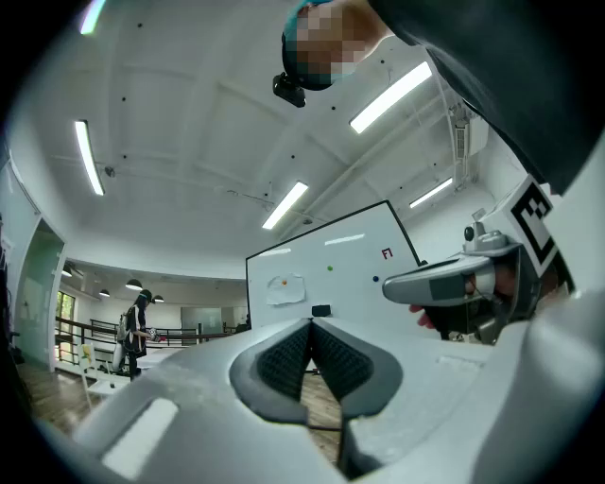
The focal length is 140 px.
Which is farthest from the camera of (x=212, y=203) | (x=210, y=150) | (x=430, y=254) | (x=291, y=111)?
(x=430, y=254)

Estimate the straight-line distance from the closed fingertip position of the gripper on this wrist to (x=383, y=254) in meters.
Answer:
0.729

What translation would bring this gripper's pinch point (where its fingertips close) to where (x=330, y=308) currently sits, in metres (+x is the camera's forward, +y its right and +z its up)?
(0.634, 0.127, -0.310)

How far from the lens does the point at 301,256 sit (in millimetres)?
938

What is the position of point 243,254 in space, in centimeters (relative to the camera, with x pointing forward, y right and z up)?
(339.3, -157.1, -28.8)

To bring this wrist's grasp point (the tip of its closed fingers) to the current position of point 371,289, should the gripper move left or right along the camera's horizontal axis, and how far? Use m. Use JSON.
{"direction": "right", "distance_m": 0.330}

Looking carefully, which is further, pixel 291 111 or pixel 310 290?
pixel 291 111

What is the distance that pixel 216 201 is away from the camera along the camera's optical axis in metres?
2.731

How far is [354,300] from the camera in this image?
0.703m

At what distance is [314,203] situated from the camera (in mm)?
3137

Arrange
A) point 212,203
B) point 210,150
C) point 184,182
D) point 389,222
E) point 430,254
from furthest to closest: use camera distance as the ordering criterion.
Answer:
1. point 430,254
2. point 212,203
3. point 184,182
4. point 210,150
5. point 389,222

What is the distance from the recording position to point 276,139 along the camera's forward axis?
1.990 m

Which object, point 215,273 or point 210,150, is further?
point 215,273

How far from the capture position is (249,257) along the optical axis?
116.5 cm

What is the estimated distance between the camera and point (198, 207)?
273.1cm

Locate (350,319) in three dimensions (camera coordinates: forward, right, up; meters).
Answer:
(0.679, 0.231, -0.398)

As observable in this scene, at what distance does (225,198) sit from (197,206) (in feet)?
2.461

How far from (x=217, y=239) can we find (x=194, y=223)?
2.240ft

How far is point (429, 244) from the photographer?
339.8cm

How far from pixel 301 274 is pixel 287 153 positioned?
2.202m

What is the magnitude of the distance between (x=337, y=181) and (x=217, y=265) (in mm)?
3168

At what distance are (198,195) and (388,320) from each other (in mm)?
3510

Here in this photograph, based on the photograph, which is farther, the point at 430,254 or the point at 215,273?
the point at 430,254

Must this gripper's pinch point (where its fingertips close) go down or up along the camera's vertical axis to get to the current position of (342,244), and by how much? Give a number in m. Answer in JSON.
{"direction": "up", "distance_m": 0.047}

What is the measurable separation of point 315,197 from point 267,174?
3.910 feet

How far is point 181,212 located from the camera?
265.5 cm

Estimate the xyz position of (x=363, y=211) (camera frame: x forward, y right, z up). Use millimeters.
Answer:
(847, 360, 202)
